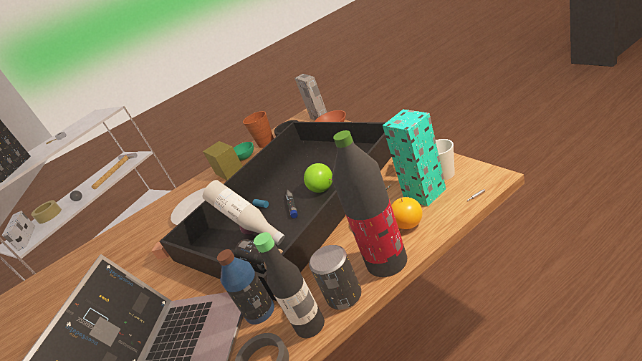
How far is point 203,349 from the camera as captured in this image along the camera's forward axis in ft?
2.750

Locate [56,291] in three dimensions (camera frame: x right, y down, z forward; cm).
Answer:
(-76.3, 32.0, 122.0)

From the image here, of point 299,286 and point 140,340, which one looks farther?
point 140,340

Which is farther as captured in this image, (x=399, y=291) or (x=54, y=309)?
(x=54, y=309)

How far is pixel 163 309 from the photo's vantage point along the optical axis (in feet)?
3.173

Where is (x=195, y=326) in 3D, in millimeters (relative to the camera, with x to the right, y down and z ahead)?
(-266, 310, 898)

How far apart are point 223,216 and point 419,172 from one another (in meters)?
0.606

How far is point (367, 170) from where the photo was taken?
727 millimetres

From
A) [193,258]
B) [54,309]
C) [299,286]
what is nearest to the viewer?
[299,286]

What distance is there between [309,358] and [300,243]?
0.253m

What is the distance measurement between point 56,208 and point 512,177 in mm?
1918

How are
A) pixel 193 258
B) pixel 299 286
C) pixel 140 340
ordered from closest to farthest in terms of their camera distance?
pixel 299 286
pixel 140 340
pixel 193 258

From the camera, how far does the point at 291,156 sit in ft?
4.606

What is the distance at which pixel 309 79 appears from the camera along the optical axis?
1459 mm

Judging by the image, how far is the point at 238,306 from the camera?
83.7 centimetres

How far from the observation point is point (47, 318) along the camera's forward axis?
3.691 ft

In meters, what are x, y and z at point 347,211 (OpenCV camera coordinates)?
(0.048, 0.057, 0.778)

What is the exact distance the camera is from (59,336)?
0.779 m

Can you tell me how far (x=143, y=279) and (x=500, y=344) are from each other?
1082 millimetres

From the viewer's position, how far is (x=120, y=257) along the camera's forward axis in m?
1.254

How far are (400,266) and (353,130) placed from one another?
0.568 metres

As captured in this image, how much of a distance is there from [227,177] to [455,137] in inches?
56.54
